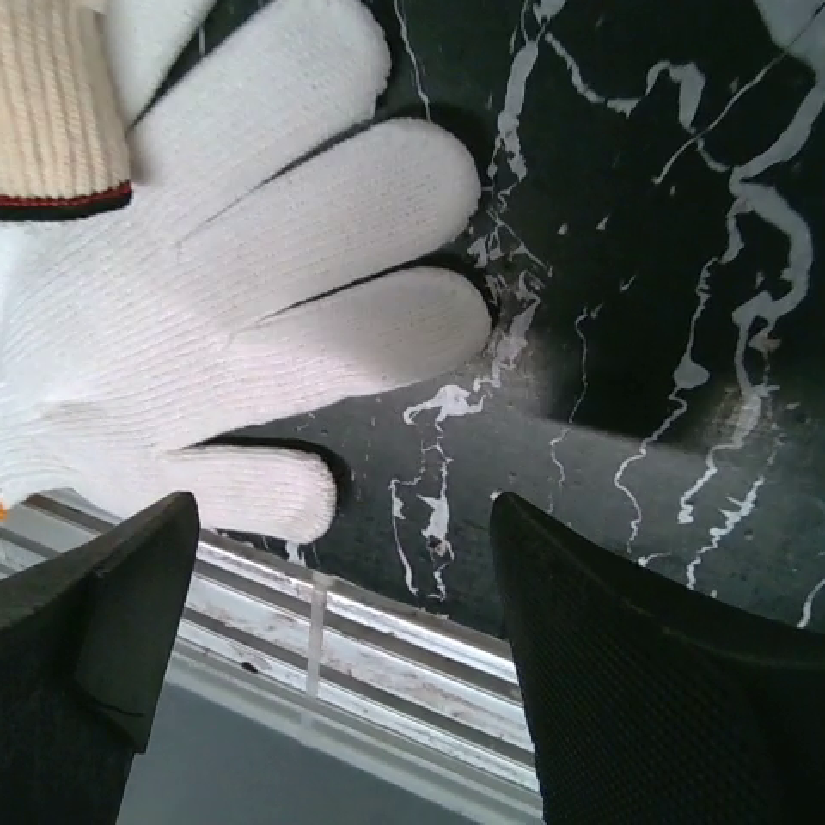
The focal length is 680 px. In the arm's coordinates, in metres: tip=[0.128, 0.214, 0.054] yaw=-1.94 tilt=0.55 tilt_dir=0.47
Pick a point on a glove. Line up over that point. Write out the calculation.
Glove: at (91, 348)
Spot straight below the gripper: (414, 419)
Offset right in the image ~ -0.102 m
Offset up in the image ~ 0.008 m
Image right, in the arm's axes = (cos(yaw), sin(yaw)) = (cos(-1.94), sin(-1.94)) = (-0.361, -0.933)
Image up, in the arm's axes = (-sin(yaw), cos(yaw)) = (0.933, -0.361)
Move = offset right * image right + offset up * image up = -0.102 * (-0.361, -0.933) + 0.008 * (0.933, -0.361) = (0.044, 0.092) m
Goal = tip + move = (0.128, 0.214) + (0.044, 0.092) = (0.172, 0.306) m
Length of the move = sqrt(0.044**2 + 0.092**2) = 0.102 m
Already lined up (within 0.02 m)? 0.102 >= 0.02, so no
